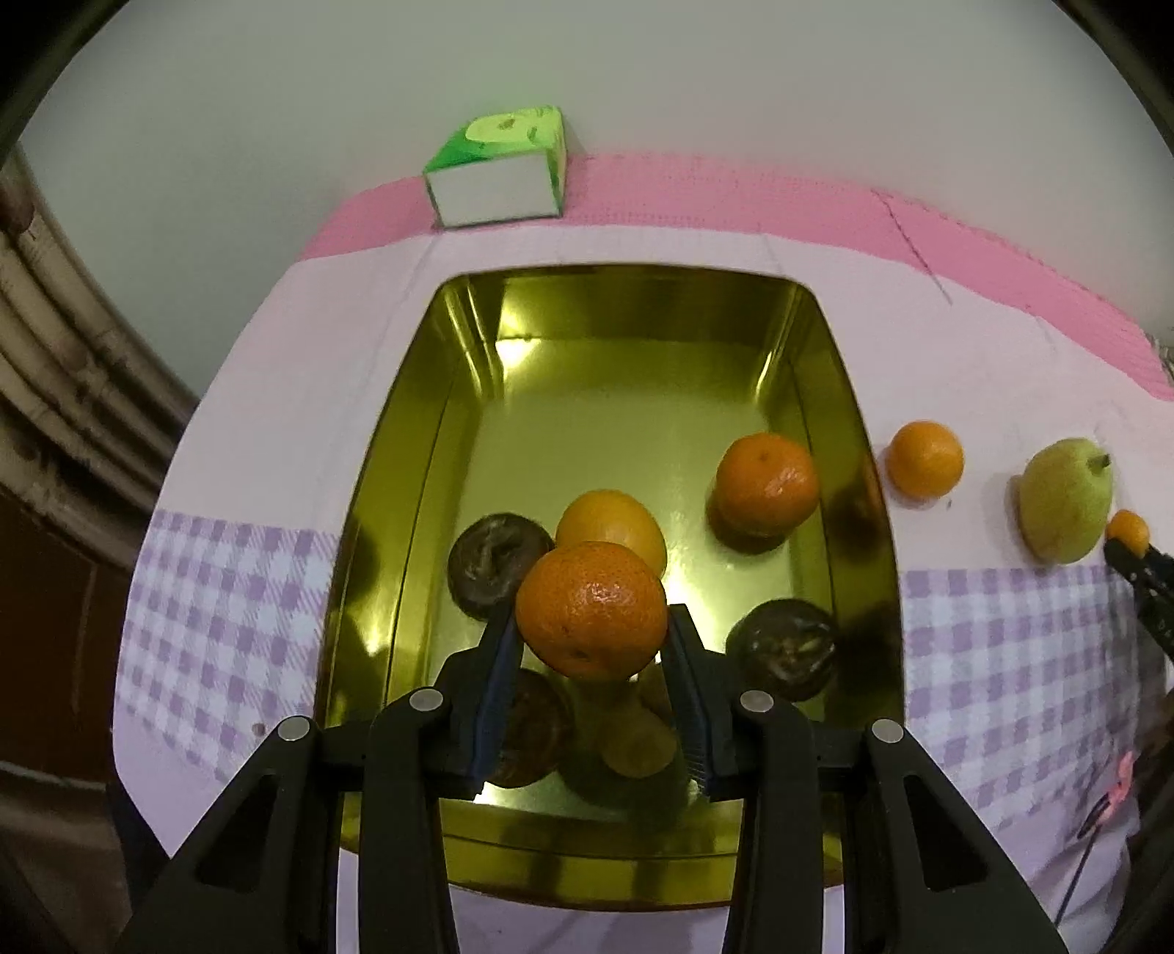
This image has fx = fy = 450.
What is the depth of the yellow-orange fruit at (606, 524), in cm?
14.6
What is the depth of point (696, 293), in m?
0.187
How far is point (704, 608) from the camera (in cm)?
16.1
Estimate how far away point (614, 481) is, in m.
0.186
